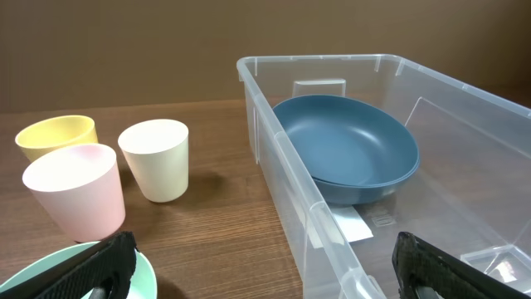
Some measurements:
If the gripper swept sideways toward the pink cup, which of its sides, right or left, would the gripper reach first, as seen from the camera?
Right
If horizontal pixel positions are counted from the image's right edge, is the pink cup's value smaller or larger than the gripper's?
Larger
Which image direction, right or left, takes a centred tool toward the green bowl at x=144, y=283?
Left
